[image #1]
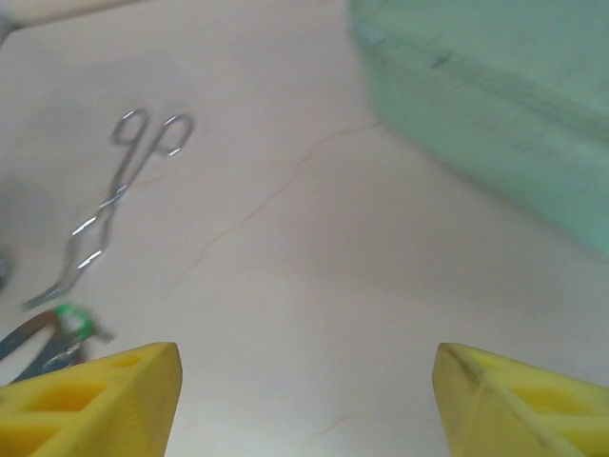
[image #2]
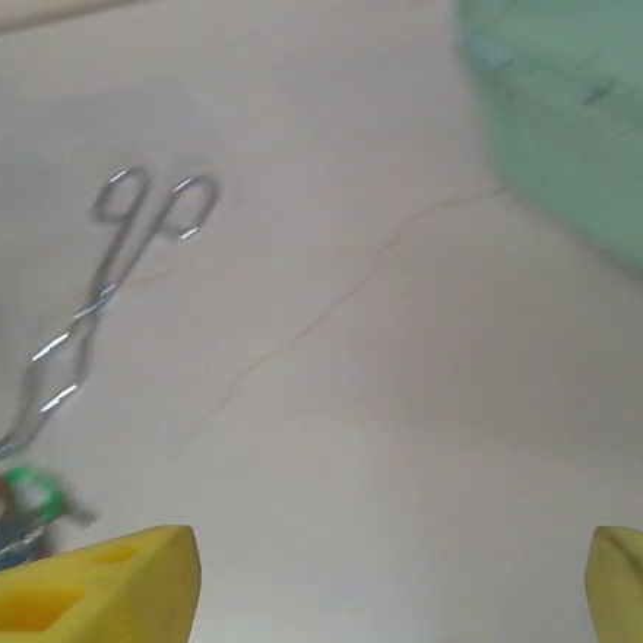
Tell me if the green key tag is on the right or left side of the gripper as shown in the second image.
left
